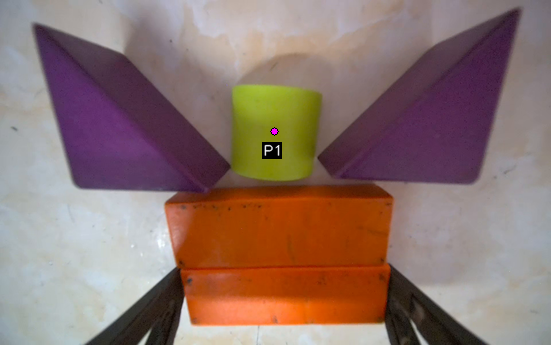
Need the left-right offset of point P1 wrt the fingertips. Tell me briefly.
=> It's 0.001 m to the left.
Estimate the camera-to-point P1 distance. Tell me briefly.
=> Roughly 0.066 m.
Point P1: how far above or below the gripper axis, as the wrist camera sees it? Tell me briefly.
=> 0.069 m up.
